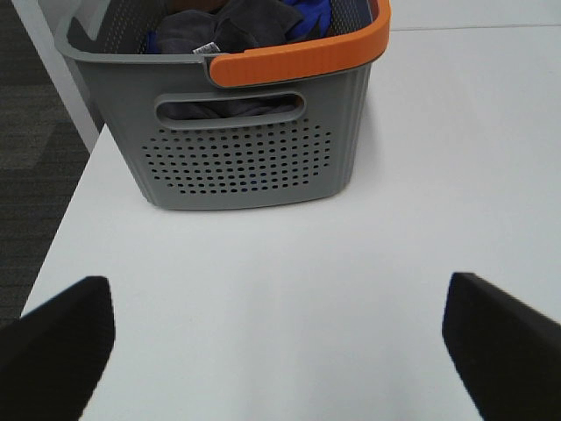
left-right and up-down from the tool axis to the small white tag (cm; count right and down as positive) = (-6.8, -5.4)
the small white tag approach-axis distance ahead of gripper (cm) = 40.5
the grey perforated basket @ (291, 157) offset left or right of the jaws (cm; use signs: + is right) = 1.6
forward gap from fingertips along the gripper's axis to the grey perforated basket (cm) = 28.2
